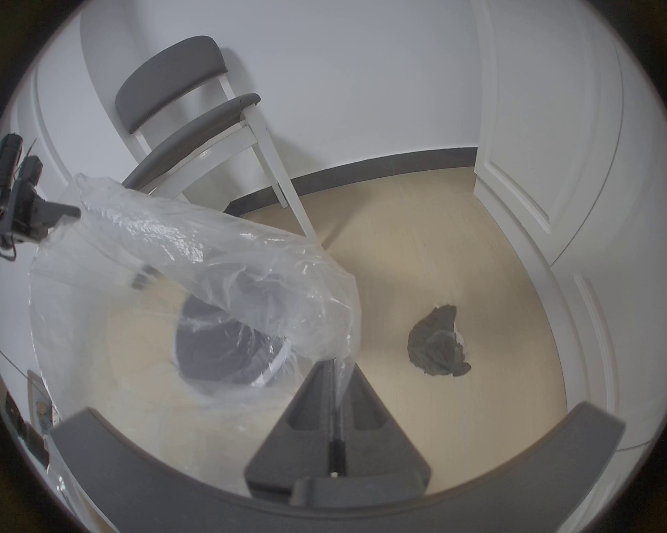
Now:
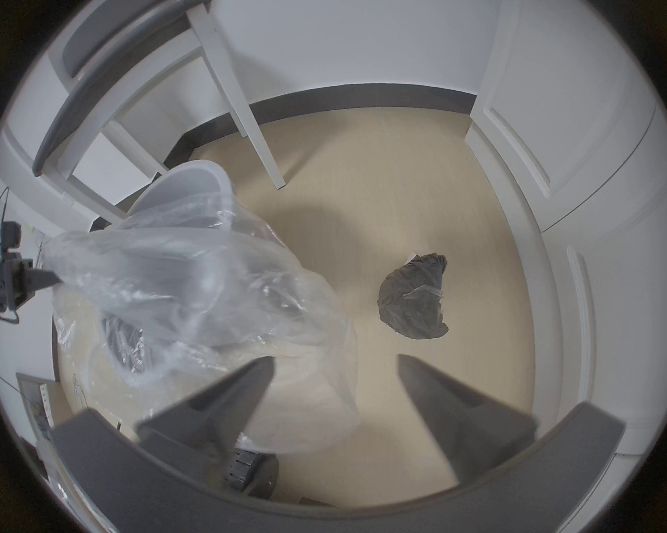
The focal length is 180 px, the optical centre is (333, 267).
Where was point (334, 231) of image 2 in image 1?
[367, 290]
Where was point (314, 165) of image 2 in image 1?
[347, 234]
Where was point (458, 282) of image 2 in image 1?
[479, 325]
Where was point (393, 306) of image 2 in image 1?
[419, 349]
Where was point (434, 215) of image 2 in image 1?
[453, 268]
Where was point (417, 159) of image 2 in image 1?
[433, 220]
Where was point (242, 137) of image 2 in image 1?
[283, 208]
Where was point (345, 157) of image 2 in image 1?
[372, 225]
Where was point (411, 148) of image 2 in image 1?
[427, 210]
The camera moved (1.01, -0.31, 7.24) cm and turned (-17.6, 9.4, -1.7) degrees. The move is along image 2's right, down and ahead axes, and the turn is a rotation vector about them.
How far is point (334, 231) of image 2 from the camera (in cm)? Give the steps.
In image 1: (367, 290)
Lens distortion: small
Without the rotation = (367, 290) rotated by (17.6, -9.4, 1.7) degrees = (337, 235)
Shift in y = 235 - 231 = 4 px, too small to triangulate
Estimated depth ≈ 37.3 cm
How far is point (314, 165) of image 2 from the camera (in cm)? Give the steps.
In image 1: (347, 234)
Lens distortion: too large to triangulate
Estimated depth ≈ 44.3 cm
